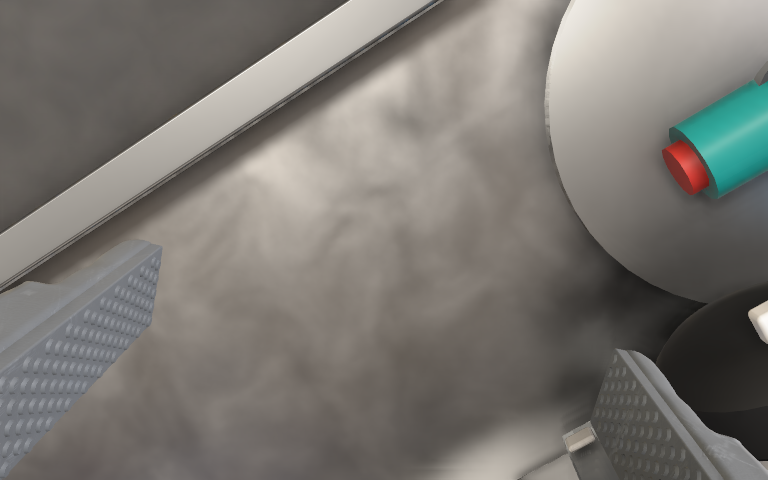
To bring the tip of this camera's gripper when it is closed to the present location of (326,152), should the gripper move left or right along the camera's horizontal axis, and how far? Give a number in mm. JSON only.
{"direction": "left", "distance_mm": 32}

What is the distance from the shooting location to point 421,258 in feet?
1.406

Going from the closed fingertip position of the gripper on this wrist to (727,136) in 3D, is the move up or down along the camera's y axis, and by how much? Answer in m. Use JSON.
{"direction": "up", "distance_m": 0.073}

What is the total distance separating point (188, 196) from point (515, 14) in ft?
0.693

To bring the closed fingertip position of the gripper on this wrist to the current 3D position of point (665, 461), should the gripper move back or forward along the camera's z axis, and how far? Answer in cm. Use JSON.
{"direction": "back", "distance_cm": 4.6}

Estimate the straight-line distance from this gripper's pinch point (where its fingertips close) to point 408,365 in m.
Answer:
0.244

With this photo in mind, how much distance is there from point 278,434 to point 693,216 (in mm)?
276

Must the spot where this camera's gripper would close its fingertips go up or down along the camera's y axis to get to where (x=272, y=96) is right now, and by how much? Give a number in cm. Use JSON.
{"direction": "up", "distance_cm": 10.1}

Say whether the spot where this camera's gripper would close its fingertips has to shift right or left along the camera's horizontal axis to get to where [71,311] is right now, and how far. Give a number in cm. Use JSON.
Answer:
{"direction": "left", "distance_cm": 6.3}

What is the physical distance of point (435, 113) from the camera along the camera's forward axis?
1.339 feet

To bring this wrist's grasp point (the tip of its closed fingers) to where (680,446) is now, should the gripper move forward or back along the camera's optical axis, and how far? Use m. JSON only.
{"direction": "back", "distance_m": 0.051}

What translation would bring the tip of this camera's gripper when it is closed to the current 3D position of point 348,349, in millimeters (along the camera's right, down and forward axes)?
(-21, 40, 237)

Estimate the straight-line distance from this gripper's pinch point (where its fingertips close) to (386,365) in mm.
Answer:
244

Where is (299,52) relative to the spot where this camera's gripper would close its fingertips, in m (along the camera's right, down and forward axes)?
(-0.042, -0.122, 0.160)

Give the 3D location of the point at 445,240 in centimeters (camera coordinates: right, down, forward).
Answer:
(3.6, 0.0, 42.6)

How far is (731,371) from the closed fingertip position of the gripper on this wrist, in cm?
16.1

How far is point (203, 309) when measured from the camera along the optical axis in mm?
440

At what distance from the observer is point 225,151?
416 millimetres

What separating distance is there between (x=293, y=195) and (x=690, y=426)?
0.966 ft

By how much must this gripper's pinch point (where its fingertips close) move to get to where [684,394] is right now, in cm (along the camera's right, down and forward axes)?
(12.5, 3.7, 9.3)
